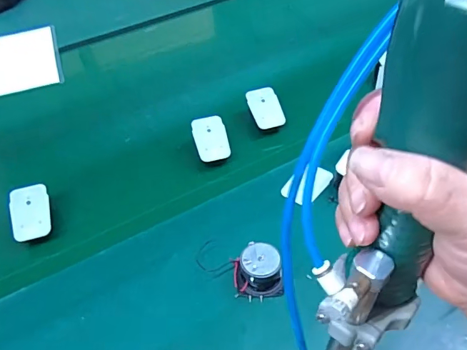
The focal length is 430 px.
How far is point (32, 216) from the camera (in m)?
0.530
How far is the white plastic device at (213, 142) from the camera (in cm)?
61.3
